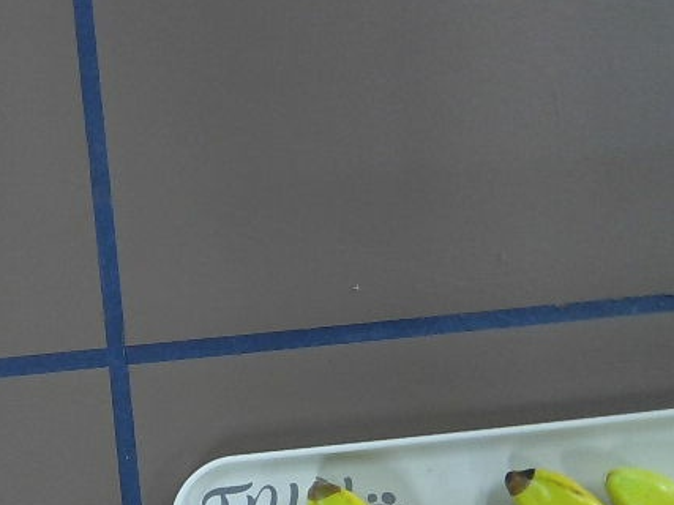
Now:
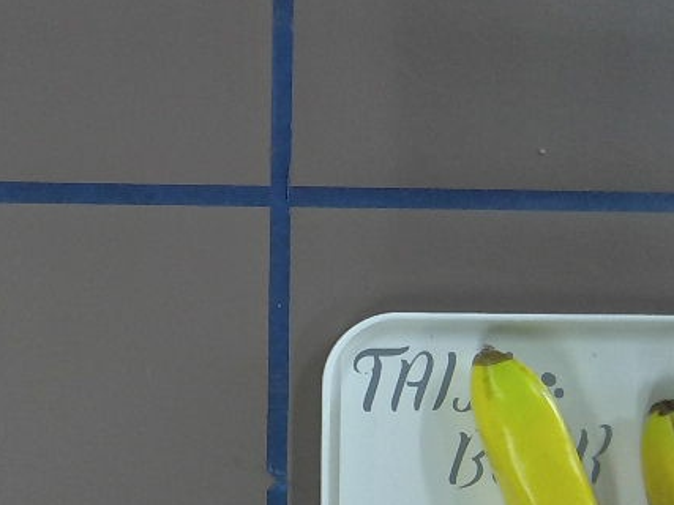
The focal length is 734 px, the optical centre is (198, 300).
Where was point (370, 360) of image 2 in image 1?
[217, 499]
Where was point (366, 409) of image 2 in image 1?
out of view
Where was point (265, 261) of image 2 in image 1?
[110, 417]
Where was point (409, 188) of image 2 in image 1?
[237, 335]
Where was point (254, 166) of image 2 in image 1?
[90, 331]
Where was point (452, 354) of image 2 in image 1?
[293, 484]
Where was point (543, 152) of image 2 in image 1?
[358, 287]
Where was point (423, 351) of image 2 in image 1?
[266, 485]
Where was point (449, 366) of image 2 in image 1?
[292, 497]
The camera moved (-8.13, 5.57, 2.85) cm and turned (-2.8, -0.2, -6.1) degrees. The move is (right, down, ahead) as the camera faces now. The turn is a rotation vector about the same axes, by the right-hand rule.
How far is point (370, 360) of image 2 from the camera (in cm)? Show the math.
In image 1: (217, 499)
Lens distortion: small
Without the rotation = (217, 499) rotated by (2.8, 0.2, 6.1) degrees = (200, 462)
Parallax in x = 200 − 370 = -170 px
Pixels from centre = 200 − 198 = 2 px
Depth = (focal length × move right − pixels from centre × move ahead) / parallax = (734 × (-8.13) − 2 × 2.85) / (-170) = (-5967.42 − 5.7) / (-170) = -5973.12 / (-170) = 35.1 cm
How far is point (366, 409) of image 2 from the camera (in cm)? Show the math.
In image 1: out of view, so can't triangulate
Estimated depth ≈ 35.2 cm
